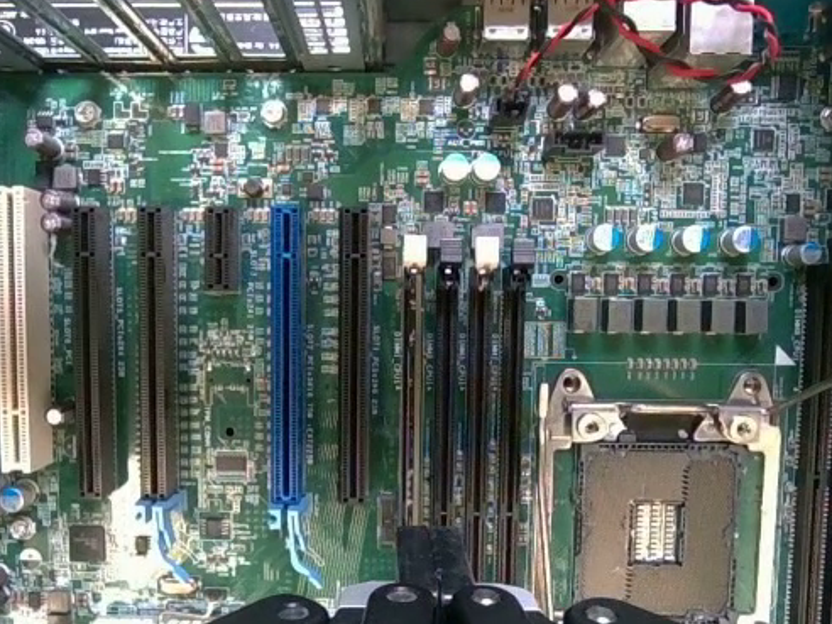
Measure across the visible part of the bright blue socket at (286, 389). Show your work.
Real size ≈ 9.0 cm
Opposite edges: (286, 203), (286, 508)
Size in the image = 508 − 203 = 305 px
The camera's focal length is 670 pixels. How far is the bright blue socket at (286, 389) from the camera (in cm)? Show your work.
Distance from the camera = focal length × real size ÷ size in the image = 670 × 9.0 ÷ 305 = 19.8 cm
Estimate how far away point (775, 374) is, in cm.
20.5
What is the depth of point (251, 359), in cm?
20.8
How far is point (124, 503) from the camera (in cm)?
21.2
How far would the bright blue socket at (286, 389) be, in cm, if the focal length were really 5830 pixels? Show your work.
Distance from the camera = focal length × real size ÷ size in the image = 5830 × 9.0 ÷ 305 = 172.0 cm
